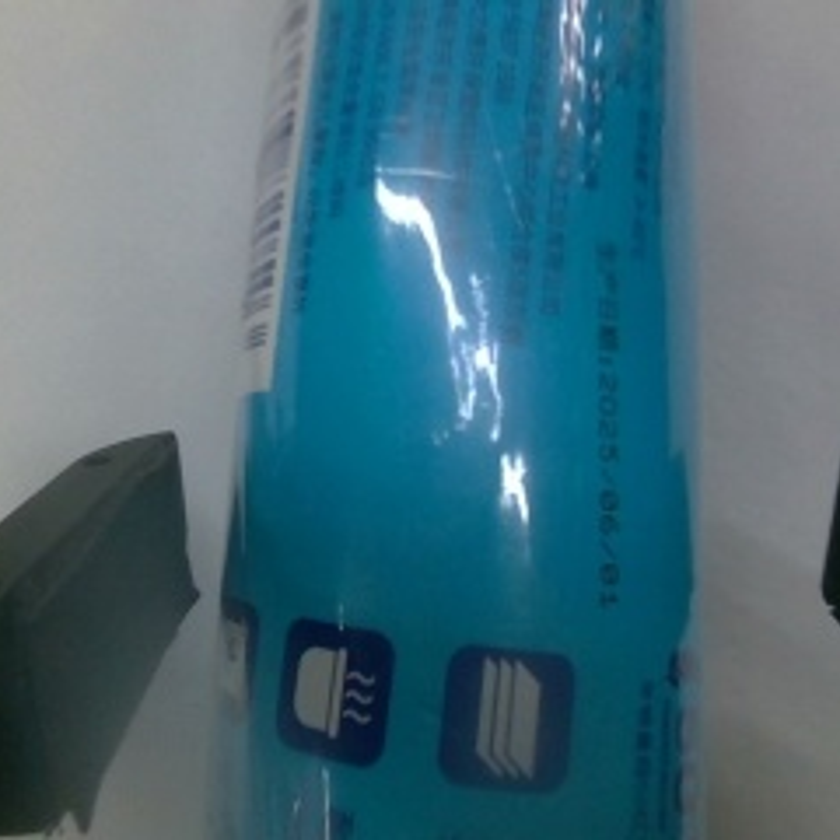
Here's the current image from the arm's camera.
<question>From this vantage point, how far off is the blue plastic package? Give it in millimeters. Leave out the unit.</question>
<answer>75</answer>
